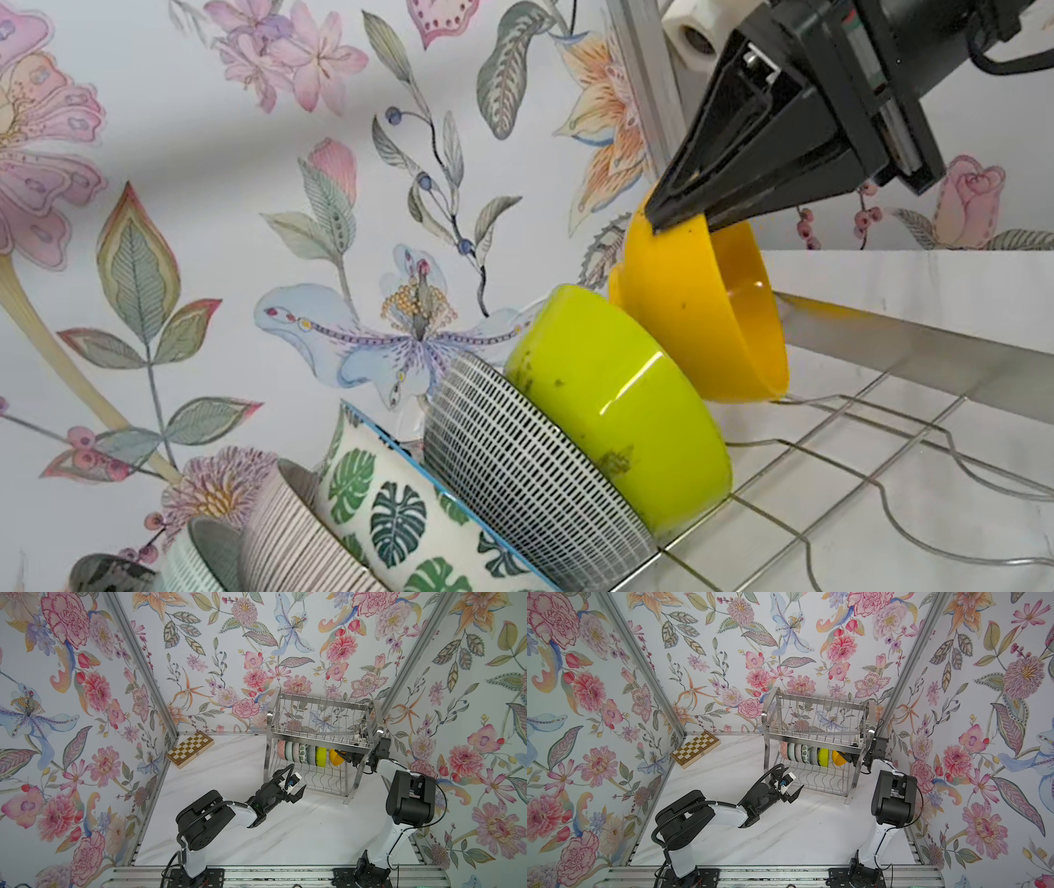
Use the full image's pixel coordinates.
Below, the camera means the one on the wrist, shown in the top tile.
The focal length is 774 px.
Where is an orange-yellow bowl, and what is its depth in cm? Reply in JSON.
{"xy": [707, 318], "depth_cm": 31.9}
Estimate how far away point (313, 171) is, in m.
0.527
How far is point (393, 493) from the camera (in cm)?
24.9
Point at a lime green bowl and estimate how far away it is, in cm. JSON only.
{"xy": [626, 414], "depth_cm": 27.5}
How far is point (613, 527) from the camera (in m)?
0.269
